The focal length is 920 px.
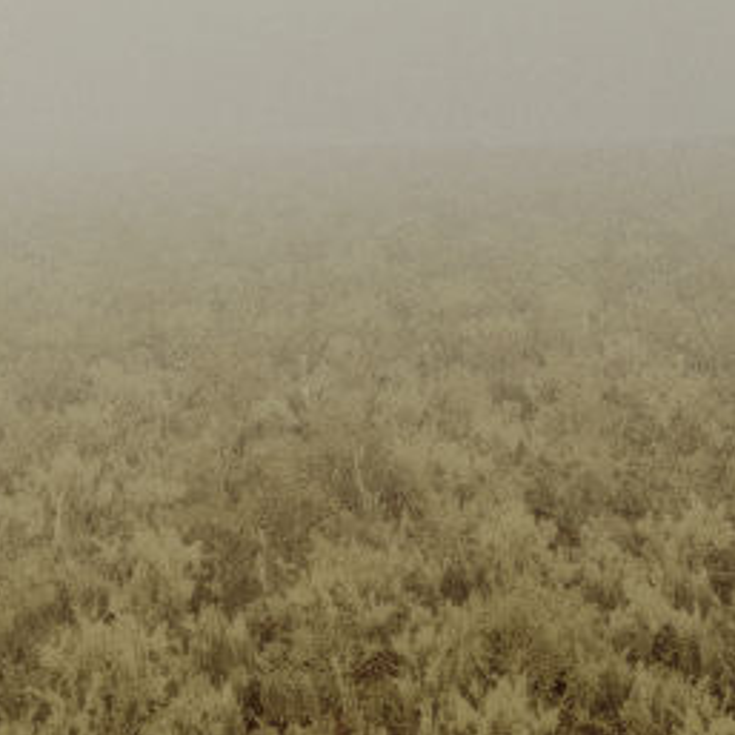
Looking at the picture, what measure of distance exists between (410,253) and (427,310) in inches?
160

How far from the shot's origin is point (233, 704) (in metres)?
4.56

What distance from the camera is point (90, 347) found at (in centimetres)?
975

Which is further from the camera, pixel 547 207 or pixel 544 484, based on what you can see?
pixel 547 207

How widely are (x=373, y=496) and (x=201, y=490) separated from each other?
4.30 feet

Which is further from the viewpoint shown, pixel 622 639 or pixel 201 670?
pixel 622 639

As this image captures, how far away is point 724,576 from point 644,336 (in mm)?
4797

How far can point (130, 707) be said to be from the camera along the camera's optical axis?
480 cm

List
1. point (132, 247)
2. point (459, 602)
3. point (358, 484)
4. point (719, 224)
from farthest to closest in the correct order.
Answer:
1. point (719, 224)
2. point (132, 247)
3. point (358, 484)
4. point (459, 602)

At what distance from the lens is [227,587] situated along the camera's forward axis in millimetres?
5756

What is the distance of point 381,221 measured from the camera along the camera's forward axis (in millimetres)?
19864

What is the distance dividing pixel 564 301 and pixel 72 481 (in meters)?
6.84

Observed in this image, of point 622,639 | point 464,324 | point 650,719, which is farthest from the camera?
point 464,324

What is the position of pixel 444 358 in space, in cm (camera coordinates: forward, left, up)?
(1056, -77, 17)

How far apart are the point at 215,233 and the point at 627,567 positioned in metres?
13.4

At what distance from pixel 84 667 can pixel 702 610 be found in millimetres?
3395

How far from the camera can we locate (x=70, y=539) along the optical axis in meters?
6.04

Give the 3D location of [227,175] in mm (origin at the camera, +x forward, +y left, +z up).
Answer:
(31946, 5010, 6866)

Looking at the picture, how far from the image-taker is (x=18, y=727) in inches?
145

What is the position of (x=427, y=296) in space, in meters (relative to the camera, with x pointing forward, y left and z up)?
(11.74, -0.68, 0.95)

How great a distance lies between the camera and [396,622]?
542cm

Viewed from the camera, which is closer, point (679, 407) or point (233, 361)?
point (679, 407)

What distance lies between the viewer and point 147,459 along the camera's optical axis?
746 centimetres
